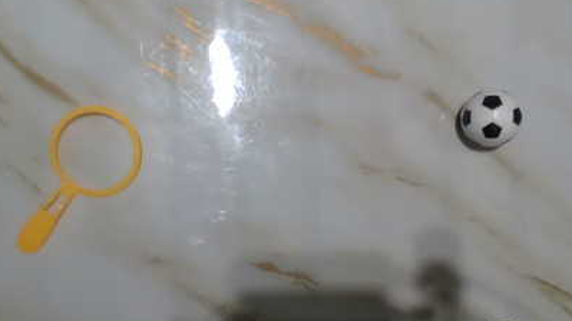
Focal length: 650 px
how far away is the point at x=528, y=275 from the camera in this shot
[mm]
439
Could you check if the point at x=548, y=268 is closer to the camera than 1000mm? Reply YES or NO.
YES
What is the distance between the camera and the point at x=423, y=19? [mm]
437
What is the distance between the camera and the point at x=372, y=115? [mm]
434
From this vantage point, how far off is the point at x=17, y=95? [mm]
415
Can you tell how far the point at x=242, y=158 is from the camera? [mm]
426
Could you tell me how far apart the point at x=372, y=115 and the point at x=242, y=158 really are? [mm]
89
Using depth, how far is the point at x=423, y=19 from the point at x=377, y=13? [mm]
30
